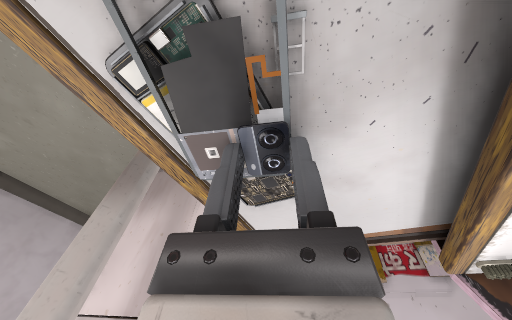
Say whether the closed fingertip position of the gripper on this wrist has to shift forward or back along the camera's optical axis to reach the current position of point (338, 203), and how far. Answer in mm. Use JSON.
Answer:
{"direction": "forward", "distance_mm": 65}

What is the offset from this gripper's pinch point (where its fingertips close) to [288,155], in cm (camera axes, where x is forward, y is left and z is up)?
(0.0, -1.5, -0.4)

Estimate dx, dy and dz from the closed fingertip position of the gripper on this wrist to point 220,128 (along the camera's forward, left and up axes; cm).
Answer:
(-0.9, 2.8, 1.2)

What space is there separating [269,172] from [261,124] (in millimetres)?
41

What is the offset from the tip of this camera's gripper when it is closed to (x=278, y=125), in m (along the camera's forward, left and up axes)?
(-0.016, -0.006, 0.013)

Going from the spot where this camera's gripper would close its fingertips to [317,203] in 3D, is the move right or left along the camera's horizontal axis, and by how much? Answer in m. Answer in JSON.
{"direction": "right", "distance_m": 0.020}

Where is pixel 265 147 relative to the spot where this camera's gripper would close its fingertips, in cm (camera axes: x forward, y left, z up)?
(-0.4, 0.1, 0.1)

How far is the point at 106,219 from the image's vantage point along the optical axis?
0.555m

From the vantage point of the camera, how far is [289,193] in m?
0.181

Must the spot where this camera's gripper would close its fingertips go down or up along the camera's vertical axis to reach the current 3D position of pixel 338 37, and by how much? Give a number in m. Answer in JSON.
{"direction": "up", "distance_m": 0.052}

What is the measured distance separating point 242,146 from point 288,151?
3.0 cm

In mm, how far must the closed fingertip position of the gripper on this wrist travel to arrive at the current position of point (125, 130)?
104

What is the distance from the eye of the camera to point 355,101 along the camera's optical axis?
11.8cm

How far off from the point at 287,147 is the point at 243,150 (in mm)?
28

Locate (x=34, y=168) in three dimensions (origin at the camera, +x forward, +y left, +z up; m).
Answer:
(1.398, 1.567, -0.060)

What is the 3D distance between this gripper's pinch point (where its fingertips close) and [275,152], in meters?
0.007

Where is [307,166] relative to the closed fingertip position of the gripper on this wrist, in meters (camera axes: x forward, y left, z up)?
(-0.029, -0.020, -0.010)

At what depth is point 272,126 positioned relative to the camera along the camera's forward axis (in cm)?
11.5

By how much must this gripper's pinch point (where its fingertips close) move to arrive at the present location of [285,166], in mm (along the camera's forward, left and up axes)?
(6, -14, -11)

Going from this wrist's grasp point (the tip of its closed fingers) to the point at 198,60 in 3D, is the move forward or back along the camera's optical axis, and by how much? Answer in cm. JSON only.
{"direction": "back", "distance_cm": 3.6}
